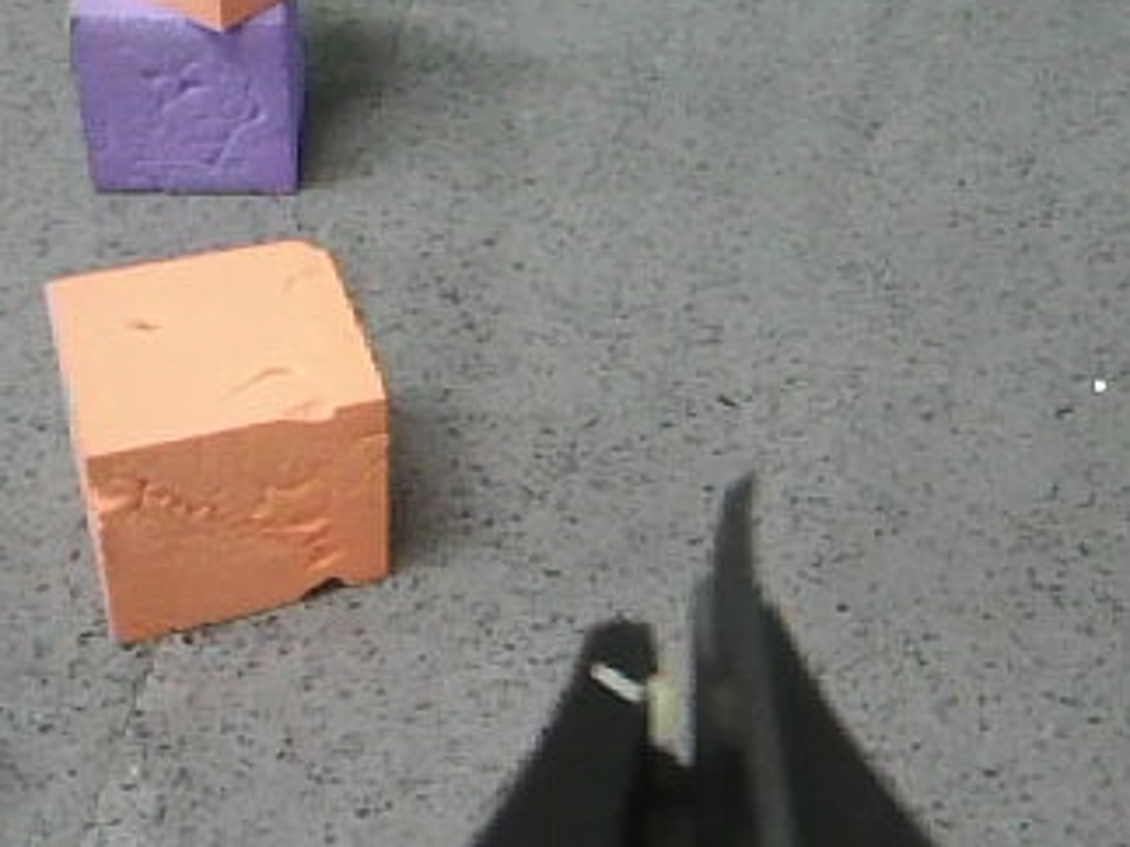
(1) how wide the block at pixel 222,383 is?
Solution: 0.063 m
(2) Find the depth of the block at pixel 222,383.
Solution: 0.369 m
